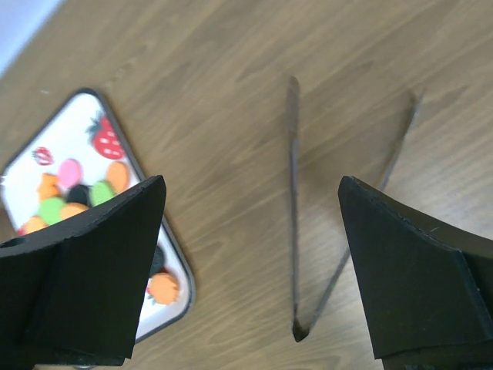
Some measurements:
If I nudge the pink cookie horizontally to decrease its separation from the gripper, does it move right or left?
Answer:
right
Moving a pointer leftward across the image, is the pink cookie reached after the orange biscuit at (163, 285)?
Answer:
yes
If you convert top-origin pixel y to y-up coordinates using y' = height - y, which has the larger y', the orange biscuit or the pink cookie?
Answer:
the pink cookie
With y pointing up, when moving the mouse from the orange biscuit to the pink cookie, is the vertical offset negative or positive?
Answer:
positive
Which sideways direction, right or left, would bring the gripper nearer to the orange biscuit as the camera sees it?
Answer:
left
